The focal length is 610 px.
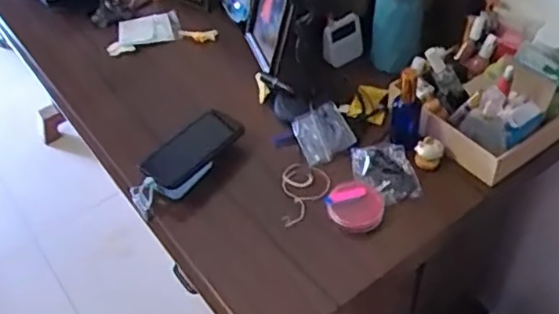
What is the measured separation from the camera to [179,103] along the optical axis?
1.22 meters

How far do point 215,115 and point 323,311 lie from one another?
362mm

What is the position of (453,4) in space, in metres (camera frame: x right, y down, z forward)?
(0.280, -0.246, 0.988)

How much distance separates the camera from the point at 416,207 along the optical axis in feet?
2.92

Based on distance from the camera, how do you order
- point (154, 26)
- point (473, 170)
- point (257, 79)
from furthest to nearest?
point (154, 26) → point (257, 79) → point (473, 170)

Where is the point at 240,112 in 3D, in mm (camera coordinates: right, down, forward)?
(-68, -78, 1067)

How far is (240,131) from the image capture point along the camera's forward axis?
0.96 meters

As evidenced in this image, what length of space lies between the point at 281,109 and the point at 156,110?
34.5cm

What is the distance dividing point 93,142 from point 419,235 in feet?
1.77

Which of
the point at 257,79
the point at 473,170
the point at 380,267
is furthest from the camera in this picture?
the point at 257,79

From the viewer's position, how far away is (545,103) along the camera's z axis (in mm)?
882

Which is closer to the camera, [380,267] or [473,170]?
[380,267]

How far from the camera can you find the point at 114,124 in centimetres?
130.3

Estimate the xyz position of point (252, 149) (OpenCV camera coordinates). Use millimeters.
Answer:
(-43, -12, 976)

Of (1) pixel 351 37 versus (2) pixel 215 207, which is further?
(1) pixel 351 37

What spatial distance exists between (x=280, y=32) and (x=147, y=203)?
1.218 ft

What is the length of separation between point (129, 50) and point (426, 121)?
560 mm

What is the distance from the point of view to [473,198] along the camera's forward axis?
87.8 cm

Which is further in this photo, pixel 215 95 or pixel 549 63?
pixel 215 95

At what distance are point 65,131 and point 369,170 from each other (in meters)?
1.30

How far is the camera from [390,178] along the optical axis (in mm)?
905

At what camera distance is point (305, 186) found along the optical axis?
911mm

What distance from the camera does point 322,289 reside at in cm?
79.6
